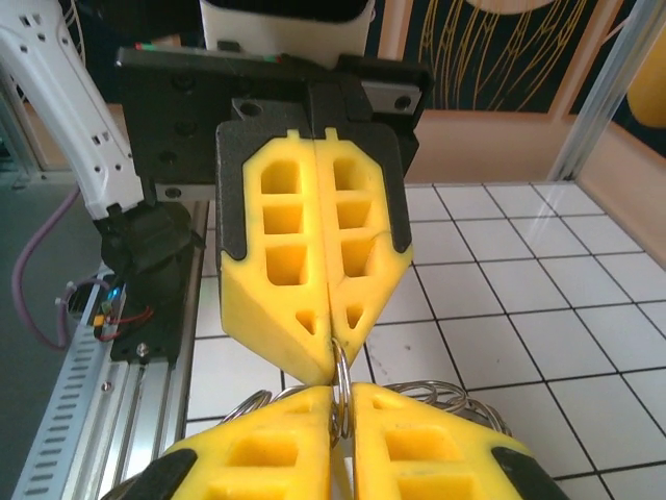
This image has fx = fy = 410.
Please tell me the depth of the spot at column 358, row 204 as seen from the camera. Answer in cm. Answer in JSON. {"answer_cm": 11.3}
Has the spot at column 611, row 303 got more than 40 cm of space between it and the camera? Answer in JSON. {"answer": true}
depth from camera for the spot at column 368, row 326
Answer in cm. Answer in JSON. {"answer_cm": 10.4}
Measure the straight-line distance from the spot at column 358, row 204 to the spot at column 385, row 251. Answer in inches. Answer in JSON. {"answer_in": 0.6}
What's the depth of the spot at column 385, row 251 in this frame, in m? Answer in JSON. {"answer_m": 0.110}
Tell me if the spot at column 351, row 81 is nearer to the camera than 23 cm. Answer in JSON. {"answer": true}
